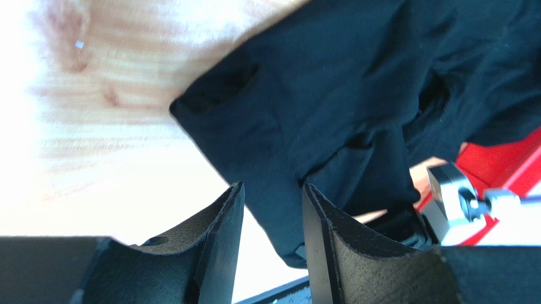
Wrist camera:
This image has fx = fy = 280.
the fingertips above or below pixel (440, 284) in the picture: above
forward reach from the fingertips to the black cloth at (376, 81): 9.8 cm
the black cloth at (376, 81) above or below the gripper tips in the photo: above
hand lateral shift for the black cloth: right by 7.9 cm
